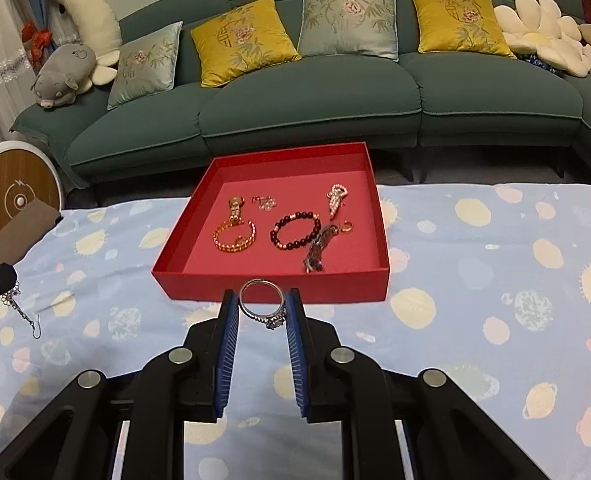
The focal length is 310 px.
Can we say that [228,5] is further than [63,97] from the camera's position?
Yes

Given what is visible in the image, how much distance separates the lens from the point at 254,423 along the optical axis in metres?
0.22

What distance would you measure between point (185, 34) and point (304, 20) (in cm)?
59.0

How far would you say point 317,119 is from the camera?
2.730 feet

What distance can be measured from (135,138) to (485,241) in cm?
109.1

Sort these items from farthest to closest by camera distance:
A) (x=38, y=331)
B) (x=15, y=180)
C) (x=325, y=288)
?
(x=15, y=180)
(x=38, y=331)
(x=325, y=288)

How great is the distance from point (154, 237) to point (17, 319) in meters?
0.28

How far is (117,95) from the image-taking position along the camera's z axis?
1.17m

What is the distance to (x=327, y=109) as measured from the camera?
2.681 feet

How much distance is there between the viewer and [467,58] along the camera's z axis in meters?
0.82

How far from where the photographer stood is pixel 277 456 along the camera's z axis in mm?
195

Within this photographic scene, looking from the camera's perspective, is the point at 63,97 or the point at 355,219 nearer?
the point at 355,219

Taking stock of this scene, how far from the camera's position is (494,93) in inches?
27.73

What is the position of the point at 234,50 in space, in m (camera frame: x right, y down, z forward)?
(-0.231, -0.761, 1.038)

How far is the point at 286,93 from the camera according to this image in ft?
2.81

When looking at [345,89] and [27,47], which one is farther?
[27,47]

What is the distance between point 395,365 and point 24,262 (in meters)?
0.64

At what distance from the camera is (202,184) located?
41.7cm

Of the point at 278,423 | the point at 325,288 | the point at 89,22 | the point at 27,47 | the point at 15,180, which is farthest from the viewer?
the point at 89,22

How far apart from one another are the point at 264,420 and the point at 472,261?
0.26m

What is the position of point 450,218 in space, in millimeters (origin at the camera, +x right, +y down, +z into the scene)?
(195, -23, 347)

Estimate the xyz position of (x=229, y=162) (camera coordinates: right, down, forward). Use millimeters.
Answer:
(-103, -122, 463)

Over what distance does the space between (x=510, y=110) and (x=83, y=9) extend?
7.196 feet
